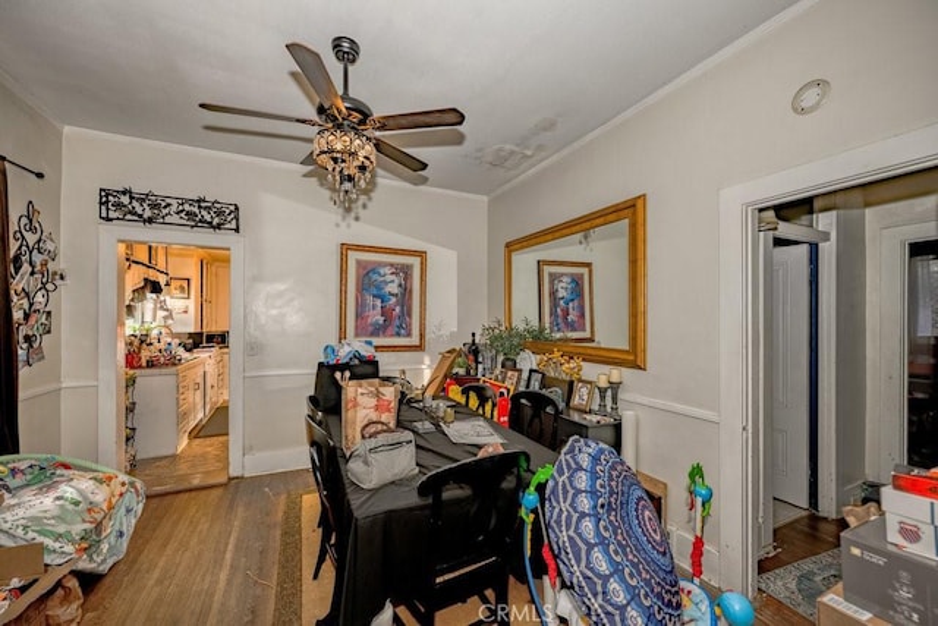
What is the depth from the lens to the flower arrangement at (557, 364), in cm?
335.8
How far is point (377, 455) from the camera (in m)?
1.627
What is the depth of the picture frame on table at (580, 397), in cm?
297.1
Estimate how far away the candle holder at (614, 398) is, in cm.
282.8
